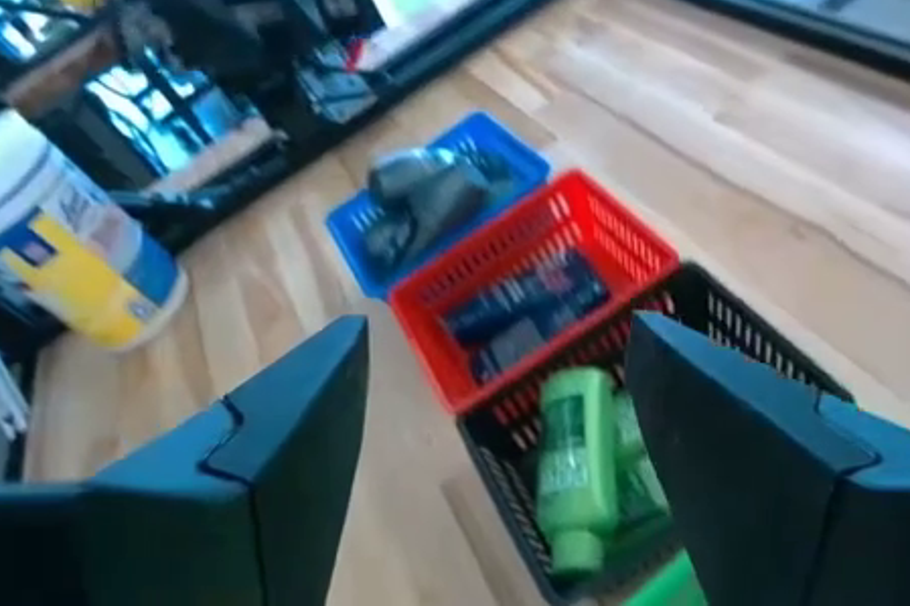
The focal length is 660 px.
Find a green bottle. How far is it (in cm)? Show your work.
Location: (576, 467)
Edge pixels: (540, 472), (615, 472)
Size in pixels = 615 - 540 = 75 px
True size ~ 3.4 cm
Distance = focal length * true size / size in pixels = 660 * 3.4 / 75 = 29.9 cm
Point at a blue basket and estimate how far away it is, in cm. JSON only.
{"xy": [477, 132], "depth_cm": 52.3}
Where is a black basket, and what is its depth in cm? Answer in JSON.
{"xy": [499, 424], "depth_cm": 35.8}
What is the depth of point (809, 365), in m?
0.289
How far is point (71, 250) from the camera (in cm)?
53.6
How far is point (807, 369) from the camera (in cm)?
29.3
